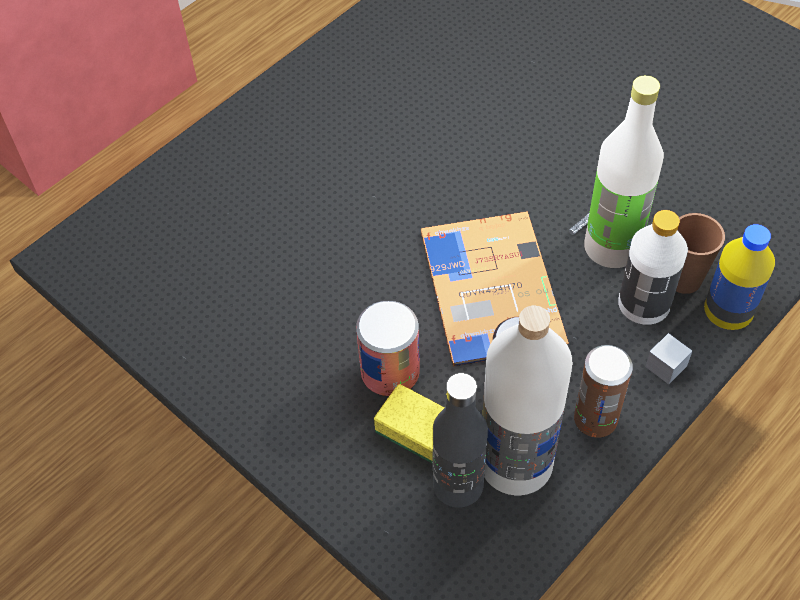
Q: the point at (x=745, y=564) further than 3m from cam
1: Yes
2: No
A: 2
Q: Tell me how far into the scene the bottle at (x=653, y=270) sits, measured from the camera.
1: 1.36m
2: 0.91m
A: 1
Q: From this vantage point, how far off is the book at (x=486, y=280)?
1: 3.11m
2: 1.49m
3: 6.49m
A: 2
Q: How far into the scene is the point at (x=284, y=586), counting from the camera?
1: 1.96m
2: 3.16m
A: 1
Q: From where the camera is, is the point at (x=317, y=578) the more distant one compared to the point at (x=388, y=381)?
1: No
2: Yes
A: 2
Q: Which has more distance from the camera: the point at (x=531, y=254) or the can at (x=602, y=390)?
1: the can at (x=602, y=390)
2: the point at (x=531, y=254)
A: 2
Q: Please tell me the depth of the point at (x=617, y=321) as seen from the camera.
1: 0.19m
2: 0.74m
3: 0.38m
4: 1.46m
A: 4
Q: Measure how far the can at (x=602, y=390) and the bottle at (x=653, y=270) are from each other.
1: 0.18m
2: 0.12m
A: 1
